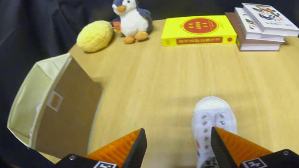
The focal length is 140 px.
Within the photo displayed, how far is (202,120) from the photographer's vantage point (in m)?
0.245

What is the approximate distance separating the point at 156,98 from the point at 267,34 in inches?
15.69

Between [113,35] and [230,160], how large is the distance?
71.7cm

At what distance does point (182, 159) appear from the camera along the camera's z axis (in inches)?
9.58

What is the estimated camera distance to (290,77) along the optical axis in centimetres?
25.0

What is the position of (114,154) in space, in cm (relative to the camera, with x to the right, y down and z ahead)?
(-3.0, 6.5, 10.1)

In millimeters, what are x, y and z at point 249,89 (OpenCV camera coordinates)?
(237, 19, 286)

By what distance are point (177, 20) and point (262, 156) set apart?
1.897 feet

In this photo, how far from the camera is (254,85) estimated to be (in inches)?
11.24

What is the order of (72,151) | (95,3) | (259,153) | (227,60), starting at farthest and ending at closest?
(95,3) → (227,60) → (72,151) → (259,153)

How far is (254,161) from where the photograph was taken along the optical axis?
6.0cm

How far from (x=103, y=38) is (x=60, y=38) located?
63.9 centimetres

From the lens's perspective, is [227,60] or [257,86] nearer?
[257,86]

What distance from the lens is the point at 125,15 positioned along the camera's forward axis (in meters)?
0.491

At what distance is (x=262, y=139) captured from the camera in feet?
0.668

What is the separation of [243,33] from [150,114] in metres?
0.412

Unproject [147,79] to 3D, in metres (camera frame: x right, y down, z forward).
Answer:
(-0.007, -0.013, 0.407)

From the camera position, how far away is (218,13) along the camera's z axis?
1.889 ft

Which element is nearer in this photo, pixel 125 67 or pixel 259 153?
pixel 259 153

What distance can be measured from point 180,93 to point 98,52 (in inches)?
17.00

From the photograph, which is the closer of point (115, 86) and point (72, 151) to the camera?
point (72, 151)

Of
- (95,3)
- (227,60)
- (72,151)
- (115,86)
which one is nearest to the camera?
(72,151)

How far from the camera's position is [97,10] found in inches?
31.56
